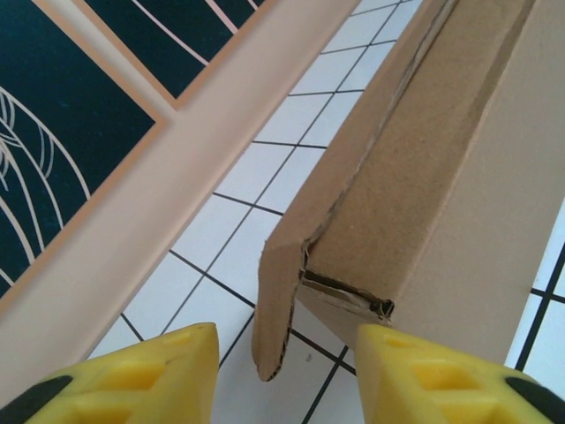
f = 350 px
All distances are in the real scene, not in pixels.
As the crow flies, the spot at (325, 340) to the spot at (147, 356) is 22.1 cm.
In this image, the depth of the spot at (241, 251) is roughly 39.2 cm.
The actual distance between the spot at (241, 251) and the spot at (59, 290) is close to 24.2 cm.
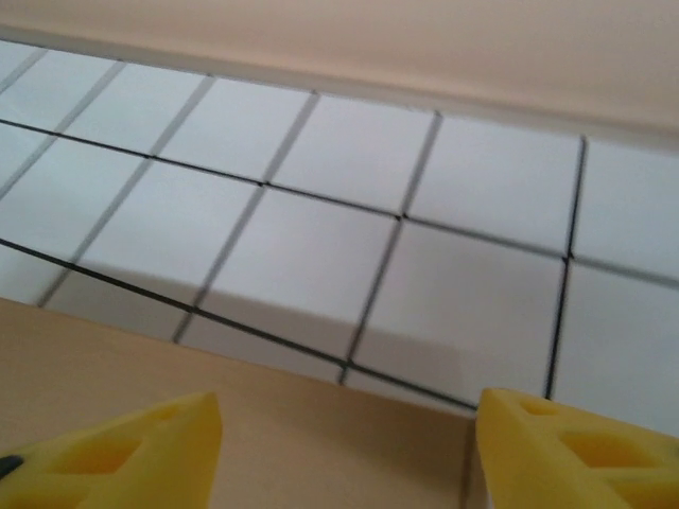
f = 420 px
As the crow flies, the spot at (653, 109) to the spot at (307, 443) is 31.0 cm.
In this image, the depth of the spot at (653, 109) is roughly 28.2 cm.
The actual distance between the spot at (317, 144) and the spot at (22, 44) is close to 35.9 cm.
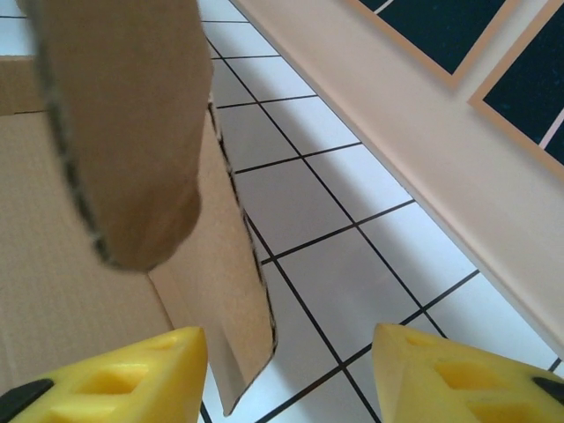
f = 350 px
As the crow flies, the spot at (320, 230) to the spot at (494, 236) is 19.8 cm.
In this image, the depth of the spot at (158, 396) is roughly 6.1 cm.
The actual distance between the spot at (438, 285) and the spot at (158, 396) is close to 32.1 cm.
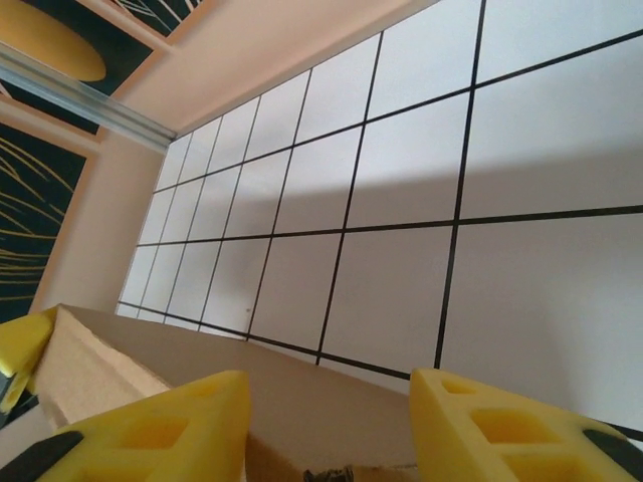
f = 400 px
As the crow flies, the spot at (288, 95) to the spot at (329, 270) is 24.1 cm.
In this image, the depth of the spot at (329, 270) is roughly 32.6 cm.
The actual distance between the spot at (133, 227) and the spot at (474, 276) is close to 67.3 cm.
